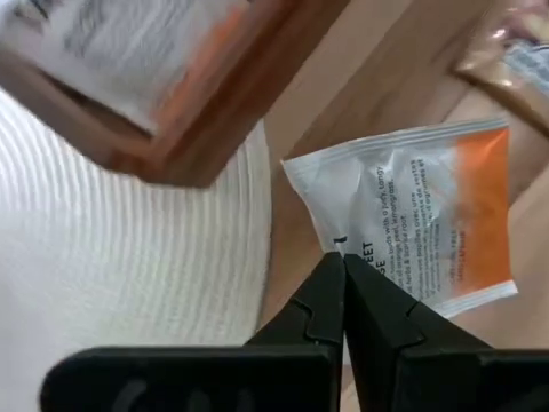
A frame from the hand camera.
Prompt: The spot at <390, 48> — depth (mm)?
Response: I'd say 153 millimeters.

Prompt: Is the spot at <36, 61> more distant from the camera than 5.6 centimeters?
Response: yes

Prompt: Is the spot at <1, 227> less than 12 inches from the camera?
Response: yes

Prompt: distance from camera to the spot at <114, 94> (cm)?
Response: Roughly 13 centimeters.

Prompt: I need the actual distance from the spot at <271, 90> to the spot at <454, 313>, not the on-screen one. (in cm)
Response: I get 11 centimeters.

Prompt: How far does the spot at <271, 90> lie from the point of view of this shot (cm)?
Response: 16 centimeters from the camera.

